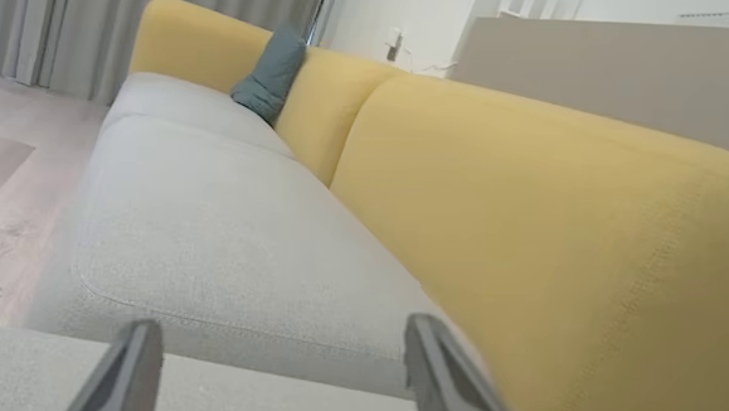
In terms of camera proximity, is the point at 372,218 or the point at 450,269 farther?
the point at 372,218

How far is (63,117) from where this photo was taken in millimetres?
2872

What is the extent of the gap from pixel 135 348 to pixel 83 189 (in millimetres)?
941

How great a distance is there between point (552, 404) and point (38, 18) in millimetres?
3467

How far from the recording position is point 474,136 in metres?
1.137

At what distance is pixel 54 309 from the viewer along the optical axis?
1.965 ft

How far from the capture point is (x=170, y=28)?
2759 mm

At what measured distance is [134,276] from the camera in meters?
0.634

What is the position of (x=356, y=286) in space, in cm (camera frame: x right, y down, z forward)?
(-1.0, 10.8, 81.9)

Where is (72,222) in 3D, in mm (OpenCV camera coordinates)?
(-396, 20, 797)

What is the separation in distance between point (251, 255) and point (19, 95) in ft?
9.288

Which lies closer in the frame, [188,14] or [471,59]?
[471,59]

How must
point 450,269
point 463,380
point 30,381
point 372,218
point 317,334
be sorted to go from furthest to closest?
point 372,218
point 450,269
point 317,334
point 30,381
point 463,380

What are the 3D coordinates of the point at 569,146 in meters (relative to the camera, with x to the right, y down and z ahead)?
(0.284, -0.079, 0.923)

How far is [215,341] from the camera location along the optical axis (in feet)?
2.044

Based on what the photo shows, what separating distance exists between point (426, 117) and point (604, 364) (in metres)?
0.720

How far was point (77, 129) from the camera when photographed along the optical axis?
2.721 metres

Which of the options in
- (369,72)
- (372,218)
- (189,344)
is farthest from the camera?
(369,72)

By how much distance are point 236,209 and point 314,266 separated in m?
0.185

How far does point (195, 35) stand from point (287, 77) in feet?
1.960

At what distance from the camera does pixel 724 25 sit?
118.3cm

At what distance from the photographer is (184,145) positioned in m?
1.293
